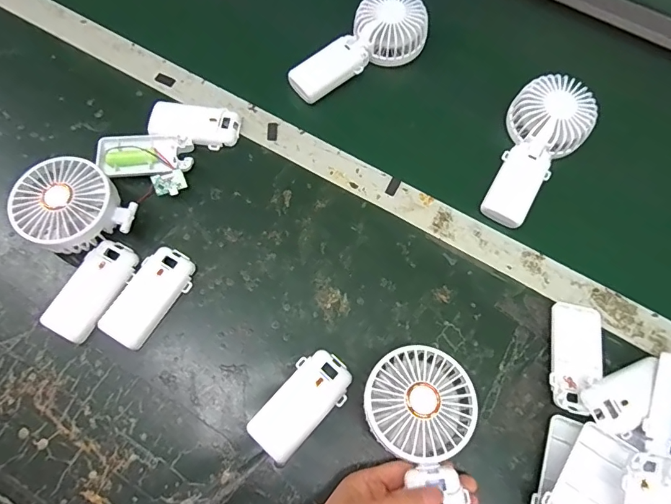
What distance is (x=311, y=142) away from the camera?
488mm

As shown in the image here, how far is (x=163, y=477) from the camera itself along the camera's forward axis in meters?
0.362

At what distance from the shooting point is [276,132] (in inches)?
19.32

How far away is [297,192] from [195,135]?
0.126 meters

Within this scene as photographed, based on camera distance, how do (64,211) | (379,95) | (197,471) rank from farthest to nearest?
(379,95) > (64,211) > (197,471)

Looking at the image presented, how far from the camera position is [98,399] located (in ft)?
1.255

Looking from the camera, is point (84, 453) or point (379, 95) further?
point (379, 95)

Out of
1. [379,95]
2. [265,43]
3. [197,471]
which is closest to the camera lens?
[197,471]

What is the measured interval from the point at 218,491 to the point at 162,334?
142mm

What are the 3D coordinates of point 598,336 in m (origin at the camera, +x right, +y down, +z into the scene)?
(0.241, 0.078, 0.406)

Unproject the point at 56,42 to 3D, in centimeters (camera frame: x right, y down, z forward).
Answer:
(-33.1, -24.9, 52.7)

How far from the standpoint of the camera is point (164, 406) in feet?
1.248

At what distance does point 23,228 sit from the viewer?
1.305ft

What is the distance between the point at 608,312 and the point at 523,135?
20.5 cm

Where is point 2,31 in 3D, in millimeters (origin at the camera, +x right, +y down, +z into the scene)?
(-403, -267, 537)

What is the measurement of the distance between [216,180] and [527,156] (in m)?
0.334

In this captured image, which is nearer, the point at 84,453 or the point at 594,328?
the point at 84,453

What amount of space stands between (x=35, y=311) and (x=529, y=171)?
50.9cm

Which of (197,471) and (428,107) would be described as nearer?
(197,471)

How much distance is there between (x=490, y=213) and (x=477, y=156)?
0.095 m

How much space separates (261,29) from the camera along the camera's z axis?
0.806 m

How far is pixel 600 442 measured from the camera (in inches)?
14.18

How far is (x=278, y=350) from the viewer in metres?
0.401
